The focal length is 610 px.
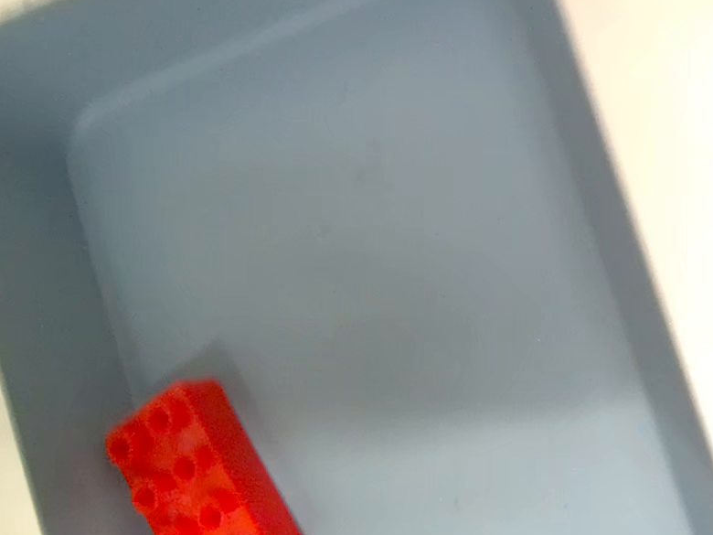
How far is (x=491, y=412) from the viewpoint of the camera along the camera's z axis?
7.85 inches

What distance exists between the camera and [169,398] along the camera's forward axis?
0.218 metres

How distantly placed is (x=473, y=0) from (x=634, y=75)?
6.1 cm

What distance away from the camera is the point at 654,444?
0.588 feet

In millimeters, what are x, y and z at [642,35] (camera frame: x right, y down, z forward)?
(96, -75, 198)

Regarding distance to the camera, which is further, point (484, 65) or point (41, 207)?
point (41, 207)

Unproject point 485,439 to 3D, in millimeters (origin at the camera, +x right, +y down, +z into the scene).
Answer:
(43, 54, 199)

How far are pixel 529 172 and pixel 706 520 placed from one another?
12.2 centimetres

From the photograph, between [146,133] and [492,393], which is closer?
[492,393]

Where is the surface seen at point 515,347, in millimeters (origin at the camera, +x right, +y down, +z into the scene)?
(53, 25, 199)

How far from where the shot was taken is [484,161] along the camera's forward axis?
0.210 metres

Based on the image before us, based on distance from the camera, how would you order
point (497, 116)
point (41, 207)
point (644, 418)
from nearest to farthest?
point (644, 418) → point (497, 116) → point (41, 207)

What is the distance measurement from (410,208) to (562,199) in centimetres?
5.2

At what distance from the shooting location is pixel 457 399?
0.204m

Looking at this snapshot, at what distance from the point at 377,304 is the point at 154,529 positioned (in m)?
0.096

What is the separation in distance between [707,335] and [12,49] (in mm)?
235

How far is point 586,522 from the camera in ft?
0.603

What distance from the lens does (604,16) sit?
0.667ft

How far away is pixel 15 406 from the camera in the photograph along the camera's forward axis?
21.3 cm

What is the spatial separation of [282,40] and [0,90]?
0.288 feet

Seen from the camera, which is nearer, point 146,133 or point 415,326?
point 415,326

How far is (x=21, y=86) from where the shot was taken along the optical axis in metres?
0.245

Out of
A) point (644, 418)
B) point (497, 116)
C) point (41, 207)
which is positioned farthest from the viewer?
point (41, 207)
